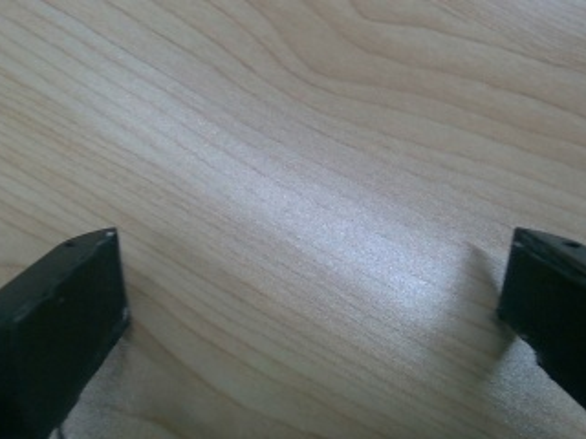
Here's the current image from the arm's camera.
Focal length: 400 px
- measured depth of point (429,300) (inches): 4
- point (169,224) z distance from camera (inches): 4
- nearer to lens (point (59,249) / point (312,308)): point (59,249)
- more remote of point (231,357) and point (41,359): point (231,357)
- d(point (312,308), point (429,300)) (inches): 1
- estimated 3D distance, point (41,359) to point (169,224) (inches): 2
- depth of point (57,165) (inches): 4
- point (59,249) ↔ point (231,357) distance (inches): 2
